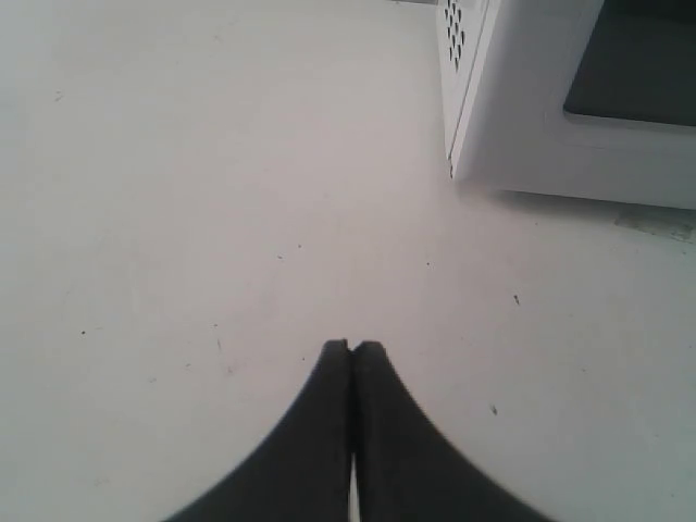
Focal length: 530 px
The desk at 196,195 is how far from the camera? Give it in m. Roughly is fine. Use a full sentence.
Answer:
The camera sees the desk at 196,195 at a depth of 0.36 metres.
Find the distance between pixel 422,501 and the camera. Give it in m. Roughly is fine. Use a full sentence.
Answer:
The depth of pixel 422,501 is 0.06 metres.
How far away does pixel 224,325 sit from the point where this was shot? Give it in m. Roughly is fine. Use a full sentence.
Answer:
Pixel 224,325 has a depth from the camera of 0.28 metres.
